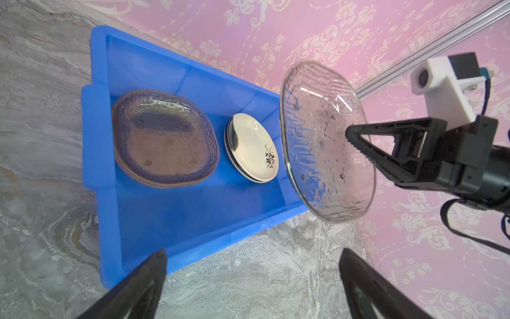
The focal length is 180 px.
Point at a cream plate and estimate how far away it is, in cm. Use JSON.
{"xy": [250, 145], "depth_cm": 40.0}
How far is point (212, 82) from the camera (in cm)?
30.0
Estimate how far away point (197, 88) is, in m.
0.30
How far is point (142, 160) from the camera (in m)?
0.23
